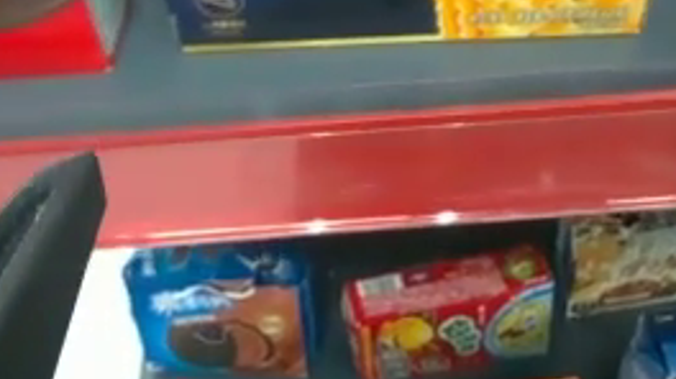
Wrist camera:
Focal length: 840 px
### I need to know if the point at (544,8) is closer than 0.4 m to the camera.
Yes.

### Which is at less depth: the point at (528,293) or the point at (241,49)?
point at (241,49)

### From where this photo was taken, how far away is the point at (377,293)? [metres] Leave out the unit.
0.599

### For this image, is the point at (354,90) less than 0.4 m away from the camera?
Yes.

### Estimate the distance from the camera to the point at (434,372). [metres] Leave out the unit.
0.637

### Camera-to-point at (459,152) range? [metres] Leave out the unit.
0.281

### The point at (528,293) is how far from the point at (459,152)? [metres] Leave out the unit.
0.337

